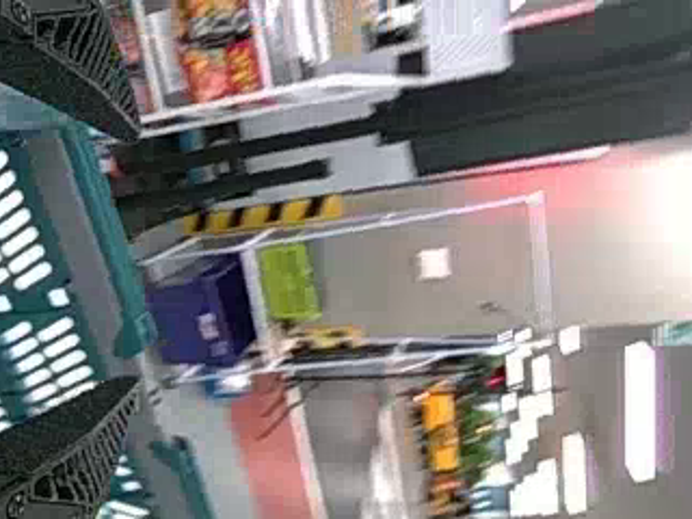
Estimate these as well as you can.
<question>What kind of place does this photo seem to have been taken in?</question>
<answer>It looks like an indoor workspace or lab with shelves and racks of goods.</answer>
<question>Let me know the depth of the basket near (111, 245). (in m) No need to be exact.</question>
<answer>0.3 m</answer>
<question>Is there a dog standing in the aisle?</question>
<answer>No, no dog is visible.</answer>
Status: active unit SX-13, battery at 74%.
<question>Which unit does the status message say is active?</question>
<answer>SX-13</answer>
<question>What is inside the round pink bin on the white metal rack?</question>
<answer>The bin there is lime green, not pink.</answer>
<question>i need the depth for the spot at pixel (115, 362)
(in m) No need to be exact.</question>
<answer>0.3 m</answer>
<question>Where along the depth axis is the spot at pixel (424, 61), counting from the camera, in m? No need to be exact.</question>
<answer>1.3 m</answer>
